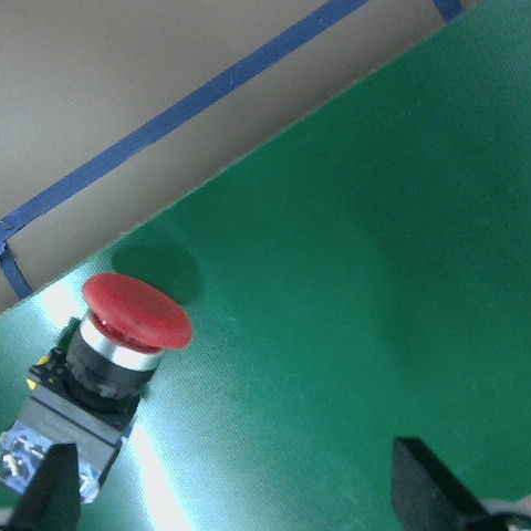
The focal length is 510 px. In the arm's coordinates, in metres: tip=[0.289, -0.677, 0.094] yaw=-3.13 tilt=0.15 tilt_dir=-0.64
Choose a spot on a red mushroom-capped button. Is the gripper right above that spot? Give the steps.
Red mushroom-capped button: at (128, 306)
Going straight down, the gripper lands at: (236, 423)
Error right in the picture ≈ -0.032 m
Error up in the picture ≈ 0.045 m
Picture right, in the arm's axes = (cos(yaw), sin(yaw)) = (cos(-3.13), sin(-3.13)) = (-1.000, -0.012)
Picture up, in the arm's axes = (-sin(yaw), cos(yaw)) = (0.012, -1.000)
Move = error right × picture right + error up × picture up = -0.032 × (-1.000, -0.012) + 0.045 × (0.012, -1.000) = (0.033, -0.045) m
New position = tip + move = (0.289, -0.677) + (0.033, -0.045) = (0.322, -0.722) m
Distance to move = √(0.033² + (-0.045)²) = 0.056 m
Lined up (within 0.02 m)? 0.056 ≥ 0.02, so no
